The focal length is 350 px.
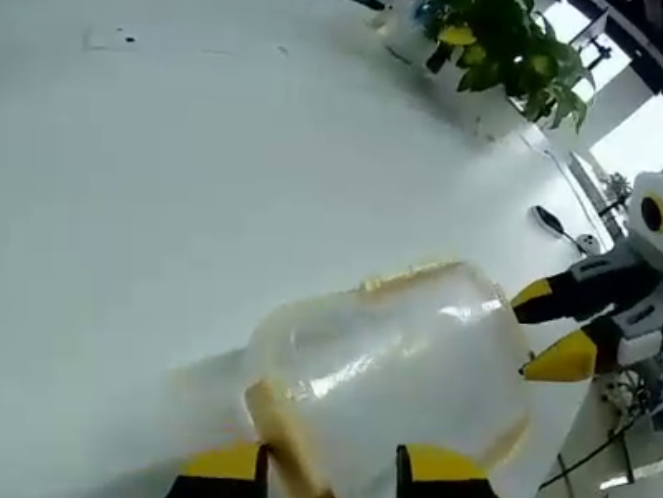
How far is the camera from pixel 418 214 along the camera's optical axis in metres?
0.363

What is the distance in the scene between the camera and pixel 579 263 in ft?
0.733

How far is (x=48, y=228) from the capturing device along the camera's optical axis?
16.4 centimetres

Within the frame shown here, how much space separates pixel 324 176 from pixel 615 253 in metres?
0.259

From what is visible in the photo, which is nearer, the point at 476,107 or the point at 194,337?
the point at 194,337

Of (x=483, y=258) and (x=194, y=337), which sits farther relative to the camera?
(x=483, y=258)

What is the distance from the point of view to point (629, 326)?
5.88 inches

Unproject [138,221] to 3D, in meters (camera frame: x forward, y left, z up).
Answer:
(0.201, 0.123, 0.020)

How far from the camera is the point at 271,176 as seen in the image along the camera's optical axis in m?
0.281

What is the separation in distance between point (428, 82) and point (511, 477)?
743 mm

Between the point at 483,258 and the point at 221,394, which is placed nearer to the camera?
the point at 221,394

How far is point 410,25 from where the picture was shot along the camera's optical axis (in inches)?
25.89

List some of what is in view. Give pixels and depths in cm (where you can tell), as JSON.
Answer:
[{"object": "white table", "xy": [60, 171], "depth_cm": 18.6}, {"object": "potted green plant", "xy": [499, 30], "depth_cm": 46.1}, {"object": "clear plastic container", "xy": [391, 362]}]

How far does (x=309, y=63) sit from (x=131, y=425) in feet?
1.548

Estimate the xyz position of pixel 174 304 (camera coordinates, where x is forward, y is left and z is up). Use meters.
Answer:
(0.185, 0.090, -0.030)

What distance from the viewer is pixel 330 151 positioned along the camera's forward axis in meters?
0.345

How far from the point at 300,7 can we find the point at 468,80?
38.5 centimetres

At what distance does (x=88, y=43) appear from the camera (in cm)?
26.4
